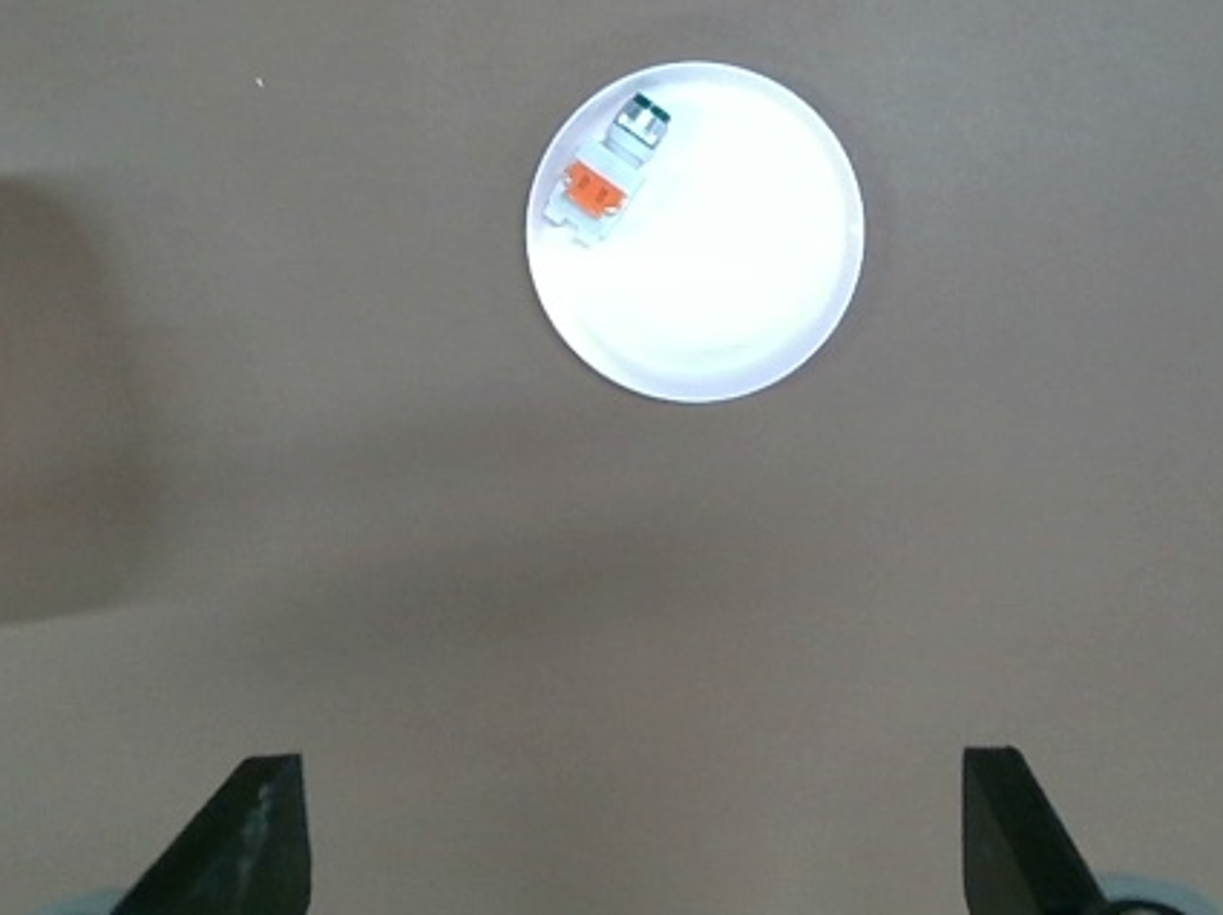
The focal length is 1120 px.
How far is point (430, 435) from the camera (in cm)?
64.3
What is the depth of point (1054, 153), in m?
0.62
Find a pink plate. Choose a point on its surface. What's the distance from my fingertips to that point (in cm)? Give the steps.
Where the fingertips would meet: pixel (635, 772), depth ≈ 16.4 cm
Pink plate: pixel (749, 260), depth ≈ 62.5 cm
Forward = object depth - fingertip depth = 62.5 - 16.4 = 46.1 cm
Right of the fingertips ≈ 3.3 cm
Down from the fingertips ≈ -11.9 cm
Straight-line distance = sqrt(forward^2 + right^2 + down^2) = sqrt(46.1^2 + 3.3^2 + (-11.9)^2) = 47.7 cm
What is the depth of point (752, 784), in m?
0.67
